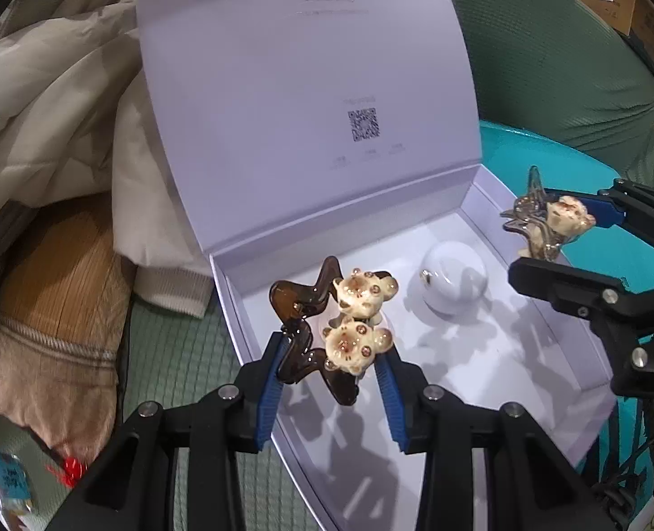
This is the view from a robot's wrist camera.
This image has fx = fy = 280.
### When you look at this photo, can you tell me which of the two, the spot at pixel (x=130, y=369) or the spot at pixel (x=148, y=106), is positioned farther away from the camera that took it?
spot at pixel (x=130, y=369)

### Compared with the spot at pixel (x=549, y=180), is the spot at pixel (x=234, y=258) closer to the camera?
yes

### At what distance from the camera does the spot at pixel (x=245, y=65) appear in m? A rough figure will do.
0.11

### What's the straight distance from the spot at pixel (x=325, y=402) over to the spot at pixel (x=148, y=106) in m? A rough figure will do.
0.20

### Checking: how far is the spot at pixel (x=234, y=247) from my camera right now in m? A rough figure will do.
0.14

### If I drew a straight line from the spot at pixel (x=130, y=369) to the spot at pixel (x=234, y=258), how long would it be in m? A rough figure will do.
0.13

